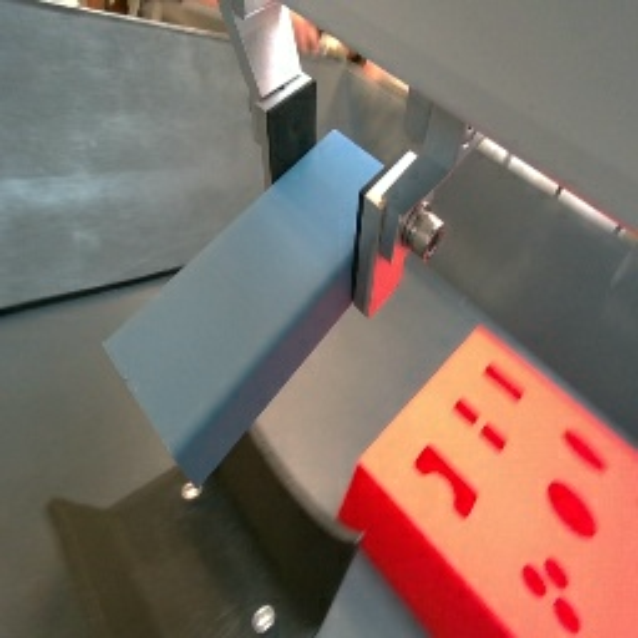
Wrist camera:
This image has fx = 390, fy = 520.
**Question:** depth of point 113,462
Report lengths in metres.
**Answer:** 0.26m.

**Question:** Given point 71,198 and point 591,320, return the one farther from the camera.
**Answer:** Point 591,320.

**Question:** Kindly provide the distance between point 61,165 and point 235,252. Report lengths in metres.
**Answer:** 0.31m.

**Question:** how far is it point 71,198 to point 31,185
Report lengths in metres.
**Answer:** 0.03m.

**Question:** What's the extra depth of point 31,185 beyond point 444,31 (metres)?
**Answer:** 0.27m.

